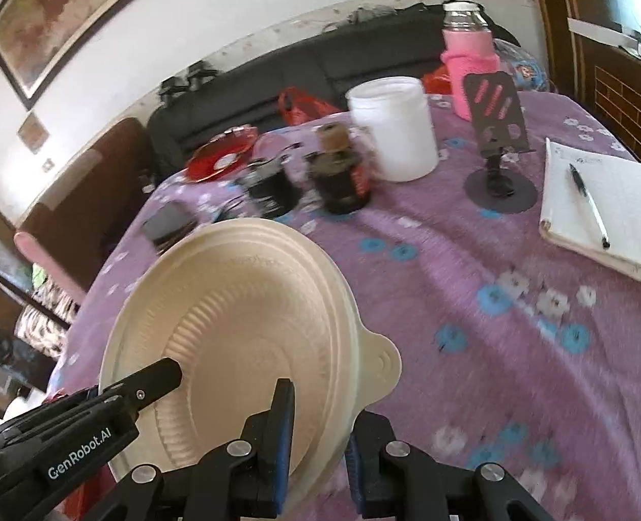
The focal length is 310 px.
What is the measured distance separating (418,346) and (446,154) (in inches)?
10.23

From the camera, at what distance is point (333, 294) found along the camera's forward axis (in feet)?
0.340

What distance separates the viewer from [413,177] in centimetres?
33.4

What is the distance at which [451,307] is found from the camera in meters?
0.220

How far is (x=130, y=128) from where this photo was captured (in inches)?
57.60

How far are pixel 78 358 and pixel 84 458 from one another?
38.8 centimetres

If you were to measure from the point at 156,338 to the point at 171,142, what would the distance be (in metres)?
1.547

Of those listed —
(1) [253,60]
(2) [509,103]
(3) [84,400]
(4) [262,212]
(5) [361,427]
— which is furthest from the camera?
(1) [253,60]

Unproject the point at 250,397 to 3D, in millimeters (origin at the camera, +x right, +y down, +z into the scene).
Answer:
(-36, 70, 147)

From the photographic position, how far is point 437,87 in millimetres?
814

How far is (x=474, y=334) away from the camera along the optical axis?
0.656ft

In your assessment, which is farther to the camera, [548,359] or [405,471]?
[548,359]

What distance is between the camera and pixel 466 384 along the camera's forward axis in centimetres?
17.9

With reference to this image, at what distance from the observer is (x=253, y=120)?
1.316m

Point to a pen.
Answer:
(592, 204)

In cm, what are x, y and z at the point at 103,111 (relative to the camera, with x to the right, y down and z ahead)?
(-134.1, -101.4, 147.2)

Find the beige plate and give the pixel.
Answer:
(240, 332)

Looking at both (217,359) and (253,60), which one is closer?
(217,359)

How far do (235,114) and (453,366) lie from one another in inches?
56.42

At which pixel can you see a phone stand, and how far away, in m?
(497, 124), 0.241 m
